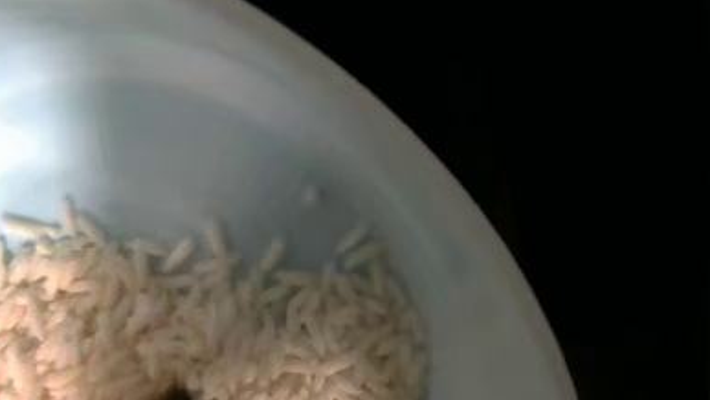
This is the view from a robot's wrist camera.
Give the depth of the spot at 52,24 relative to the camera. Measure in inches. Looks like 3.0 in.
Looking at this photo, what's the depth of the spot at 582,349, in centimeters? It's 9.6 cm away.
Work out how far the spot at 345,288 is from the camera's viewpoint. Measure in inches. It's roughly 3.3 in from the lens.
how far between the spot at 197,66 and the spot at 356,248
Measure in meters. Somewhere around 0.032 m.
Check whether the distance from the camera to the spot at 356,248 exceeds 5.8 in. No
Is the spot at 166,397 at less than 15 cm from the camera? Yes
